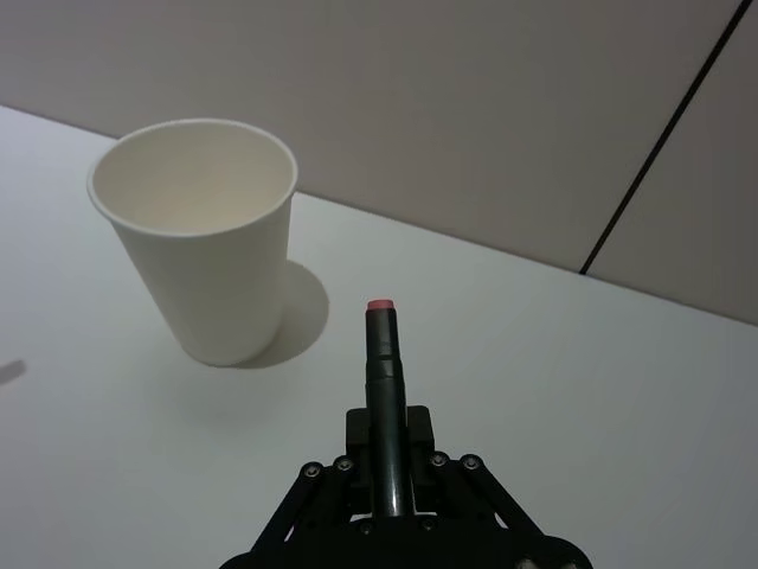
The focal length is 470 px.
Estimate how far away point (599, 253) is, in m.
0.315
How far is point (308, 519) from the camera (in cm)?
12.0
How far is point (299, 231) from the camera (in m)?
0.337
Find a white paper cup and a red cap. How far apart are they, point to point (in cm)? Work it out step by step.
White paper cup: pixel (193, 195), depth ~ 23.7 cm
Red cap: pixel (383, 302), depth ~ 17.2 cm
Difference in the image plane ~ 10.9 cm
Depth difference = 23.7 - 17.2 = 6.5 cm
Distance = sqrt(difference in the image plane**2 + depth difference**2) = sqrt(10.9**2 + 6.5**2) = 12.7 cm
